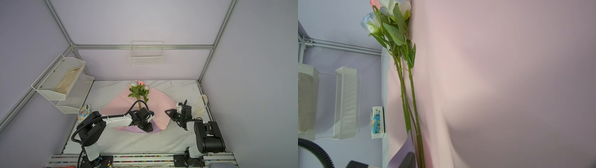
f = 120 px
1. Need to know: does aligning with the roses at [393, 10] require a leftward move of the jaws? Answer yes or no.
Yes.
2. Given the gripper's current pointing direction, how far ahead of the fingertips is the roses at [393, 10]? Answer in inches. A rough figure will do.
Something like 9 inches.
3. Report the roses at [393, 10]'s offset above or below the gripper's aim line in the gripper frame. Answer in inches. A rough figure will do.
Nudge it 4 inches up.
